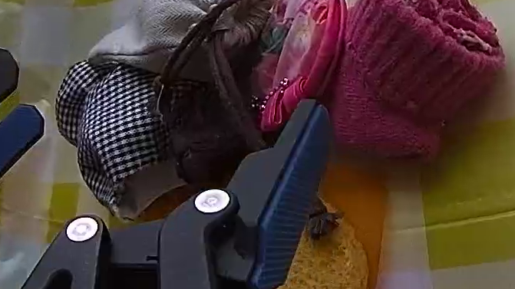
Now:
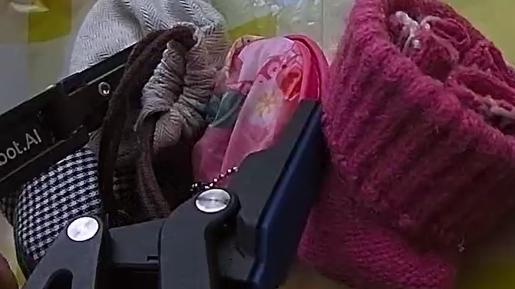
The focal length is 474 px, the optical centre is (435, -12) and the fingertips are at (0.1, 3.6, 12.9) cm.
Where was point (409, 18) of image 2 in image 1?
out of view
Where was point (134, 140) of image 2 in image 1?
[203, 52]
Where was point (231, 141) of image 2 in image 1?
[279, 62]
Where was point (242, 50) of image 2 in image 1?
out of view
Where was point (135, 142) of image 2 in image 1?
[204, 53]
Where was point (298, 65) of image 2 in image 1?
[325, 1]
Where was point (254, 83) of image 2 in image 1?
[295, 19]
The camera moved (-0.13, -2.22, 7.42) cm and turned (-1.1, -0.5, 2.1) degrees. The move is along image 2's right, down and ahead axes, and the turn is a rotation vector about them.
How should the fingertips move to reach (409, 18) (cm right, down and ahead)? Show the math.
In image 1: out of view, so can't triangulate
Depth ≈ 11.2 cm
Right of the camera = (x − centre x) × depth / focal length = (409 − 435) × 11.2 / 474 = -0.6 cm
Down from the camera = (y − centre y) × depth / focal length = (18 − (-12)) × 11.2 / 474 = 0.7 cm
From the fingertips = (right, down, depth) − fingertips = (-0.6, 0.7, 11.2) − (0.1, 3.6, 12.9) = (-0.7, -2.9, -1.7) cm
If I closed now, would that point be between the fingertips? no
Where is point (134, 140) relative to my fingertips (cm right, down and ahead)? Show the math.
In image 1: (203, 52)
Lens distortion: too large to triangulate
Depth ≈ 12.8 cm
Right of the camera ≈ -10.0 cm
Down from the camera ≈ 5.1 cm
From the fingertips = (right, down, depth) − fingertips = (-10.0, 5.1, 12.8) − (0.1, 3.6, 12.9) = (-10.1, 1.5, -0.1) cm
If I closed now, would that point be between the fingertips? no
